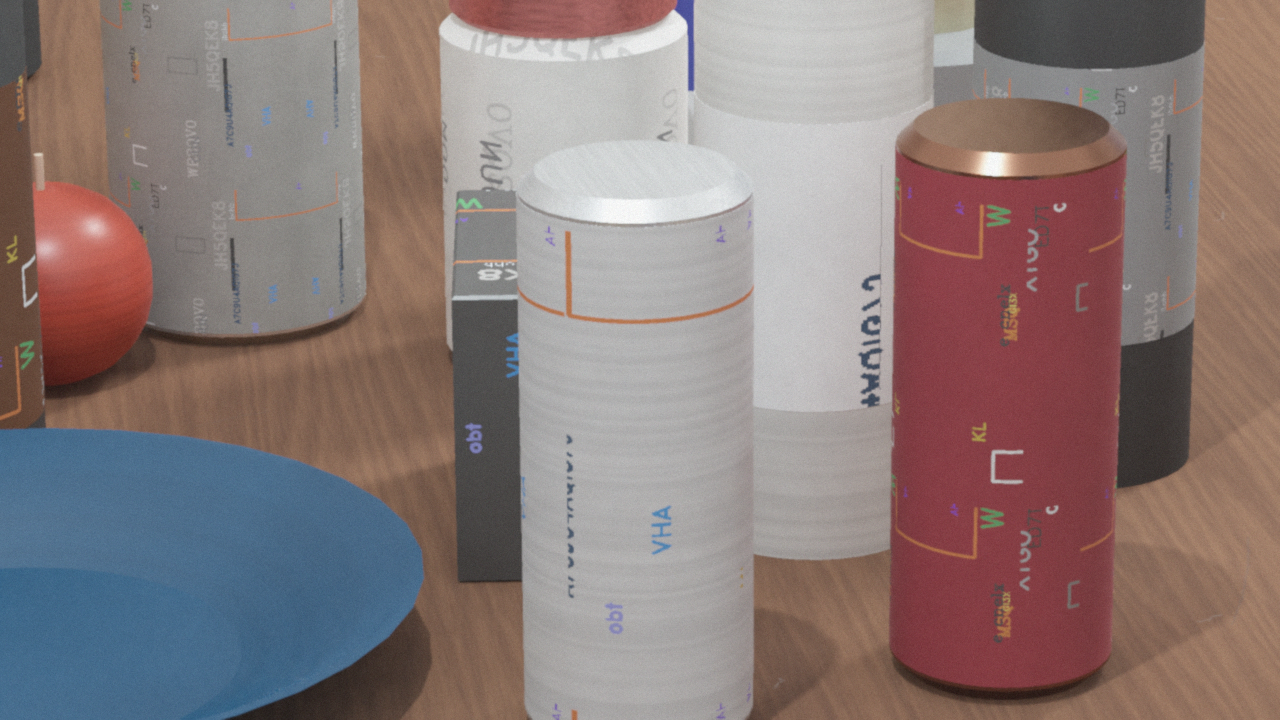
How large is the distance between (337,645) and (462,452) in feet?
0.281

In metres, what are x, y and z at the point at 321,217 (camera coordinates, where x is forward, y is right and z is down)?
(1.276, -0.092, -0.041)

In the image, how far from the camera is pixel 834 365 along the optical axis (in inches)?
43.60

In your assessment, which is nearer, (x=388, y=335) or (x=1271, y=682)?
(x=1271, y=682)

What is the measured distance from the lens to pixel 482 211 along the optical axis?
3.775 feet

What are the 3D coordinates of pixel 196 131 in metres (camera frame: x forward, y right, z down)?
(1.257, -0.126, -0.065)

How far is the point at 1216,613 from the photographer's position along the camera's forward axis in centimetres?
109.0

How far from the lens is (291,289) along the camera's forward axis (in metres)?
1.277

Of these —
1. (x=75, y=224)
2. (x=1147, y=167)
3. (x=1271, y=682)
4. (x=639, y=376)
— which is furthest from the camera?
(x=75, y=224)

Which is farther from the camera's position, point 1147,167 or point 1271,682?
point 1147,167

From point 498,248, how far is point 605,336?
0.500ft

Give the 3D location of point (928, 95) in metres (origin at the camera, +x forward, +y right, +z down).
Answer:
(1.104, 0.072, -0.066)

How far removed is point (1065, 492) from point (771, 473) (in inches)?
4.57

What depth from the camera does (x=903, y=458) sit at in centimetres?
103.4

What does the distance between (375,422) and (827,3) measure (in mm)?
213

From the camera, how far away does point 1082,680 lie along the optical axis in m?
1.046

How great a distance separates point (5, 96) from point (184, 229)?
13.1cm

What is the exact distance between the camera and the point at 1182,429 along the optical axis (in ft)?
3.873

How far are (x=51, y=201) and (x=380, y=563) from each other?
213 mm

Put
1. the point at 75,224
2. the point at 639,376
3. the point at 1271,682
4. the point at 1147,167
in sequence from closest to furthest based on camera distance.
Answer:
the point at 639,376, the point at 1271,682, the point at 1147,167, the point at 75,224

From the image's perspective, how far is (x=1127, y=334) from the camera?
115.6 cm

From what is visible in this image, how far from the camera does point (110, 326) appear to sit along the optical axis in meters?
1.231
